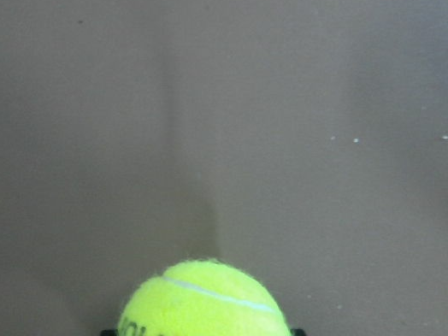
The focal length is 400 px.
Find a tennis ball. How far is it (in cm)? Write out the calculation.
Location: (202, 297)
Edge pixels: (132, 297), (272, 297)
Span in the image = 272 - 132 = 140 px
Actual span ≈ 5.3 cm
Depth = focal length · actual span / span in the image = 400 · 5.3 / 140 = 15.1 cm
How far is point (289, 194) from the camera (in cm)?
19.2
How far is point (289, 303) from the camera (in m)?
0.193
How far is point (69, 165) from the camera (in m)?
0.187
